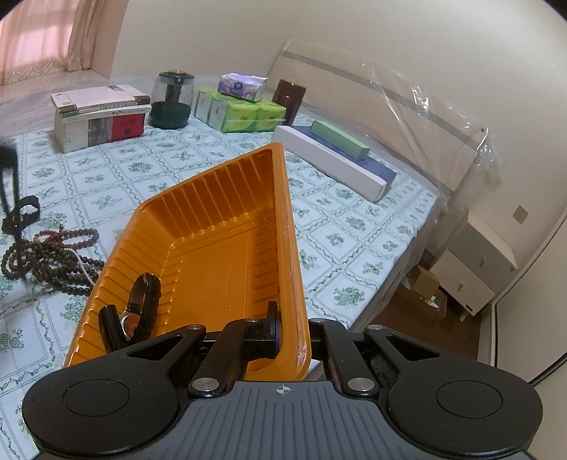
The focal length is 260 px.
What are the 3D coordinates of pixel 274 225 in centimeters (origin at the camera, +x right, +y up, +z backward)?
(-0.9, 1.9, -25.6)

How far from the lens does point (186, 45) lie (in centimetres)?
110.5

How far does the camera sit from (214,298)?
211 millimetres

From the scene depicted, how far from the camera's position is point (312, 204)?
0.520 meters

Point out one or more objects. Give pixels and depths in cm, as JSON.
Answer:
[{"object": "stacked books", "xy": [101, 117], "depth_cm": 42.0}, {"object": "orange tray", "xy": [213, 255], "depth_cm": 27.8}, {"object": "tissue pack", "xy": [243, 86], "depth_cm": 70.3}]

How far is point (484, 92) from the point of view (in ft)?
3.205

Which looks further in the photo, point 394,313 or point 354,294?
point 394,313

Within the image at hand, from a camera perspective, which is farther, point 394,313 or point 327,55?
point 327,55

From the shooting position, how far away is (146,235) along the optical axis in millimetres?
291

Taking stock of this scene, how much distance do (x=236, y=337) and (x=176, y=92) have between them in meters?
0.709

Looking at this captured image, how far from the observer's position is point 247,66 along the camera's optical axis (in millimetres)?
1538

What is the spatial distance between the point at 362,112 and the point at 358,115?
31 mm

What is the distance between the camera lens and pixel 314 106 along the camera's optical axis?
1.599 meters

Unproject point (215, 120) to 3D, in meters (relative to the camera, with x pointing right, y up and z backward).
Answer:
(-0.197, 0.362, -0.690)

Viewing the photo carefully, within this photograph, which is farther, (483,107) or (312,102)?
(312,102)

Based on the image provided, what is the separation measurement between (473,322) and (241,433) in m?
1.741

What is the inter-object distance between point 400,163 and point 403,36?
0.883m

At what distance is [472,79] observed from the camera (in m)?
0.992
